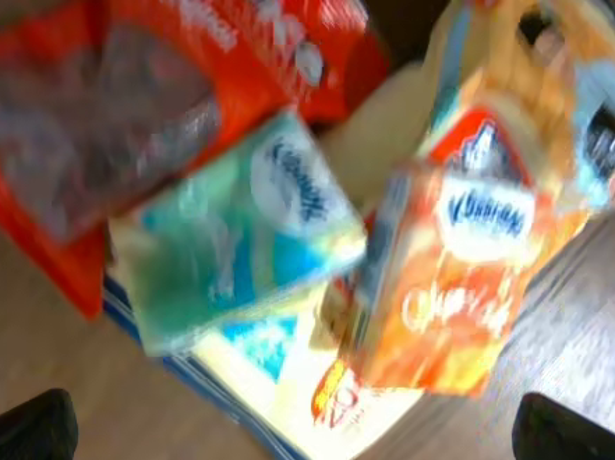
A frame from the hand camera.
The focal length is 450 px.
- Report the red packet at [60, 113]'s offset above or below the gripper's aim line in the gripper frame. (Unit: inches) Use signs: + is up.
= +2.0
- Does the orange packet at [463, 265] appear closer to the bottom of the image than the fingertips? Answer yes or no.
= No.
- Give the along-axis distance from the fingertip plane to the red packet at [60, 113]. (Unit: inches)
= 2.8
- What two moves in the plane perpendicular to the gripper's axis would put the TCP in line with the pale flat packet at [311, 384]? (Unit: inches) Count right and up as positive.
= (+0.3, -1.9)
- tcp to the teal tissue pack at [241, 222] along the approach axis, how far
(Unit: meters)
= 0.060
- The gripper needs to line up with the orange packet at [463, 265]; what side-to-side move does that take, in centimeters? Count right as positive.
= +5.4
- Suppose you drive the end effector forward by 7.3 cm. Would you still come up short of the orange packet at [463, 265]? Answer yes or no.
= No.
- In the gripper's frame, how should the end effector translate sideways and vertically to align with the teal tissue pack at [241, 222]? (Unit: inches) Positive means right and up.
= (-0.6, +0.8)
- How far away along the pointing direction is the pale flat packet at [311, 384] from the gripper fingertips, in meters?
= 0.066
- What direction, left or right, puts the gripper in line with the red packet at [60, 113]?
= left
